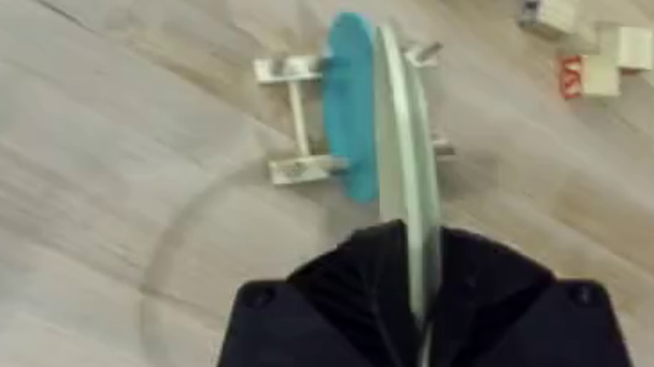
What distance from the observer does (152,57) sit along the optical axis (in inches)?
17.62

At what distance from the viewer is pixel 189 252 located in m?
0.453

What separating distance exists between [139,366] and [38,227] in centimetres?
11.0

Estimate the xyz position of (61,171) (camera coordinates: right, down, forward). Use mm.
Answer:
(-166, -7, 441)

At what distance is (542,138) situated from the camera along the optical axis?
0.488 metres

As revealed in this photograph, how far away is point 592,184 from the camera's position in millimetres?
495

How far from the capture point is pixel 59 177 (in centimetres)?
44.1

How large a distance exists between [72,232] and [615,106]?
406 millimetres

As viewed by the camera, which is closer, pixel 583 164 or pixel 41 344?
pixel 41 344

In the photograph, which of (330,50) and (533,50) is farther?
(533,50)

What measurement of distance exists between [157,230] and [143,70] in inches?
4.15

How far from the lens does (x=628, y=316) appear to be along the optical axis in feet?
1.642

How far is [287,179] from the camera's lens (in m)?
0.446

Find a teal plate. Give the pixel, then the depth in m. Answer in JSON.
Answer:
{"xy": [351, 109], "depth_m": 0.404}

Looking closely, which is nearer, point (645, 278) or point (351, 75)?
point (351, 75)

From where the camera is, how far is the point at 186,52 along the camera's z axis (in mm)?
450

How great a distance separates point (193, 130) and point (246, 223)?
71 millimetres

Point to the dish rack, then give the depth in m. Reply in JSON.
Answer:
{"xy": [300, 116], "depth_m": 0.450}

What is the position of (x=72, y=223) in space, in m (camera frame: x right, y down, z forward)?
(-0.161, 0.026, 0.443)

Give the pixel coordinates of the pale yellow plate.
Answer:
(408,152)
